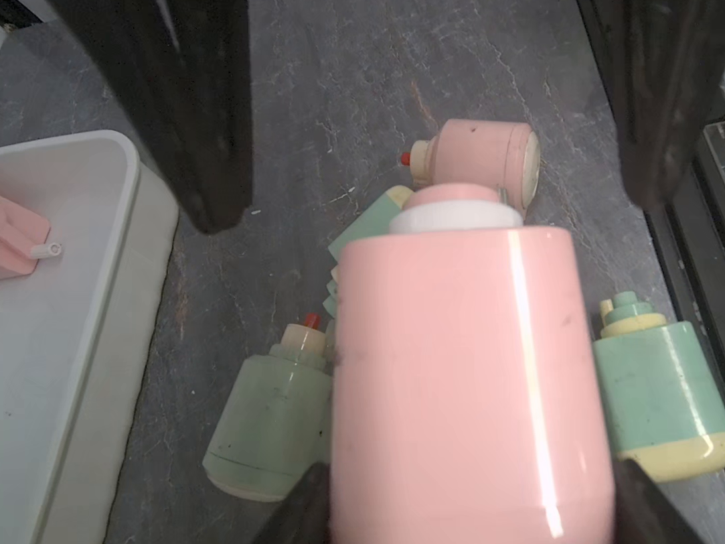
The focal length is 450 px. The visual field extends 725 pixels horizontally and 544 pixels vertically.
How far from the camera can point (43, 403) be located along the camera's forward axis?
440 mm

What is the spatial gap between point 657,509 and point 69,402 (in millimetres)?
347

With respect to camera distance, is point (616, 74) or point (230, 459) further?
point (230, 459)

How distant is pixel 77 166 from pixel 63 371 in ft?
0.534

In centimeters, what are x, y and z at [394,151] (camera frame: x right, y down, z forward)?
(3.1, -10.1, 39.8)

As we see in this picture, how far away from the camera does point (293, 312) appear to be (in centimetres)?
38.3

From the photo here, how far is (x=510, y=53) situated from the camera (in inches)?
15.15

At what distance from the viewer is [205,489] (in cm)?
36.3

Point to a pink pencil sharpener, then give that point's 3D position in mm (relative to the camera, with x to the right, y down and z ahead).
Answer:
(464, 376), at (19, 18, 82)

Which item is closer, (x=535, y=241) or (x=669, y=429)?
(x=535, y=241)

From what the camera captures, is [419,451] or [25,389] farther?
[25,389]

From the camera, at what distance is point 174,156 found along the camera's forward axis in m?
0.090

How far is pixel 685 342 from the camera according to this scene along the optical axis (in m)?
0.196

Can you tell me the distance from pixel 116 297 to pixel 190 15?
1.006 ft

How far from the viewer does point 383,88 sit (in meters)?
0.427

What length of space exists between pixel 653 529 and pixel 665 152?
0.062 m

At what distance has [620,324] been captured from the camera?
21.4cm

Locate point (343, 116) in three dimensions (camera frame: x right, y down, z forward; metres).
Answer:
(-0.014, -0.139, 0.433)
